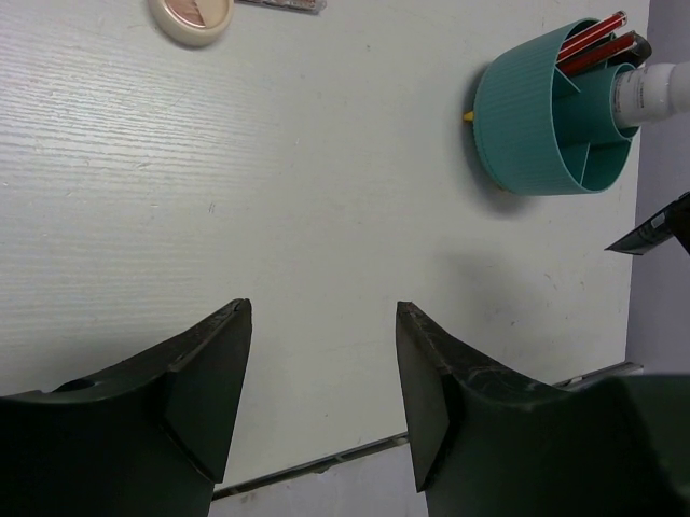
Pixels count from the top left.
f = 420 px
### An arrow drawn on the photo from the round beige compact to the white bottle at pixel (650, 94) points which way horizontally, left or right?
right

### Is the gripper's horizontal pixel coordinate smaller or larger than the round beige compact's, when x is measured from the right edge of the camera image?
smaller

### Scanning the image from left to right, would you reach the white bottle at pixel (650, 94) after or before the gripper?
after

